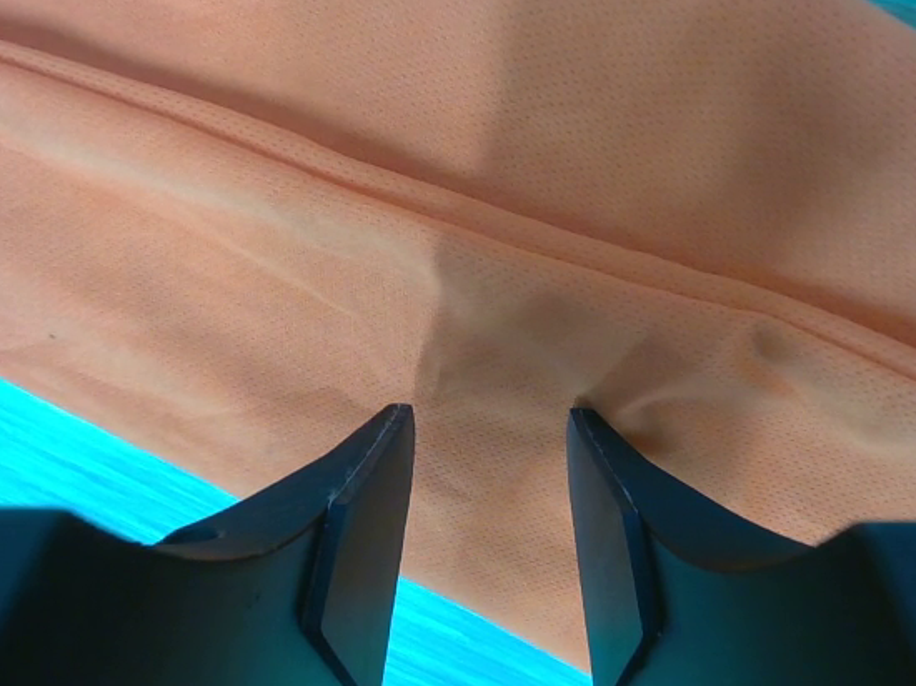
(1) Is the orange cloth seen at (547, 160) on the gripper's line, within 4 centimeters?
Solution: No.
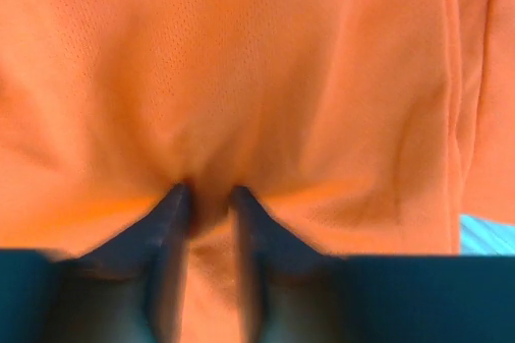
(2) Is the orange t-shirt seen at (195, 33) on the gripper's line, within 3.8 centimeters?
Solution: No.
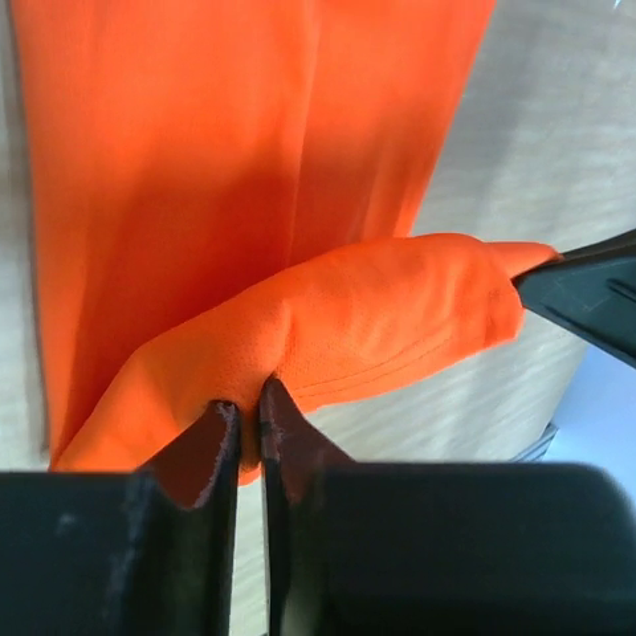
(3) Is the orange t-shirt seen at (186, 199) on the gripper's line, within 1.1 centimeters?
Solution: No.
